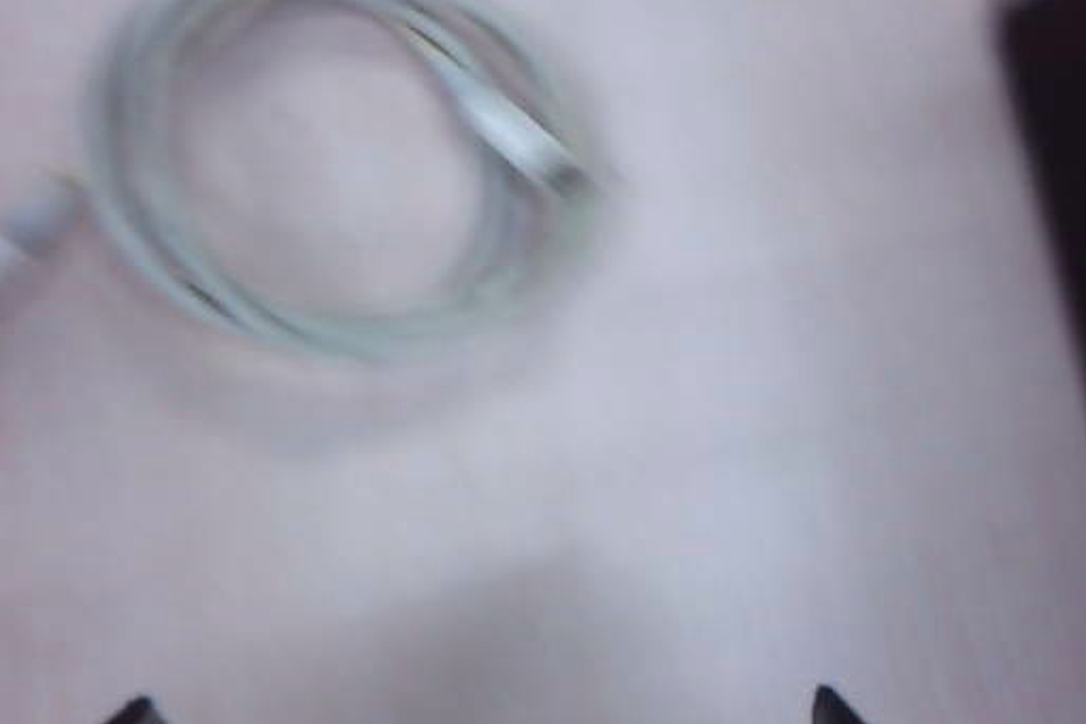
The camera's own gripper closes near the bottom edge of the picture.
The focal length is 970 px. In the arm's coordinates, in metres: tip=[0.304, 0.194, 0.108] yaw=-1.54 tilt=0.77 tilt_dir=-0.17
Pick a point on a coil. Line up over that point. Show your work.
Coil: pixel (333, 152)
Spot straight below the gripper: (457, 628)
Gap right in the picture ~ -0.026 m
Gap up in the picture ~ 0.084 m
Picture right, in the arm's axes = (cos(yaw), sin(yaw)) = (cos(-1.54), sin(-1.54)) = (0.031, -1.000)
Picture up, in the arm's axes = (-sin(yaw), cos(yaw)) = (1.000, 0.031)
Move = gap right * picture right + gap up * picture up = -0.026 * (0.031, -1.000) + 0.084 * (1.000, 0.031) = (0.083, 0.029) m
New position = tip + move = (0.304, 0.194) + (0.083, 0.029) = (0.387, 0.223) m
Distance to move = sqrt(0.083**2 + 0.029**2) = 0.088 m
Lined up already (within 0.02 m)? 0.088 >= 0.02, so no
